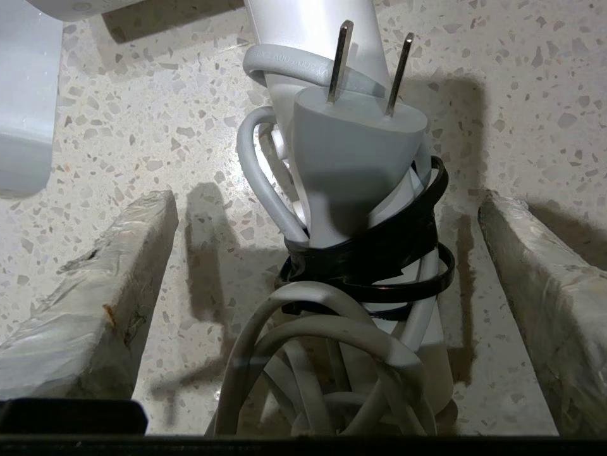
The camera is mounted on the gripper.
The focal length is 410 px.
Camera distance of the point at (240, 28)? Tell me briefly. 14.1 centimetres.
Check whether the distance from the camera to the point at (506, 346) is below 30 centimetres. Yes.
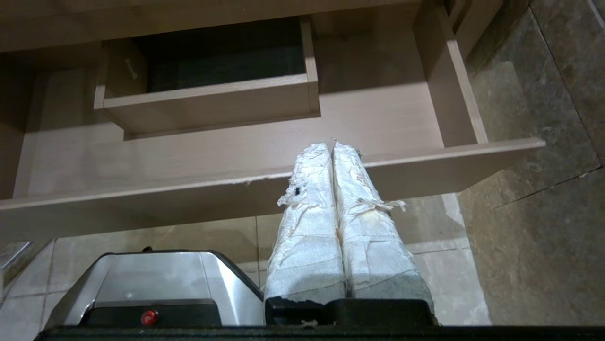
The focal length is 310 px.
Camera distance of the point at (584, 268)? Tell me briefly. 46.1 centimetres.
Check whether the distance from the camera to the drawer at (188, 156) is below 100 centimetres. Yes.
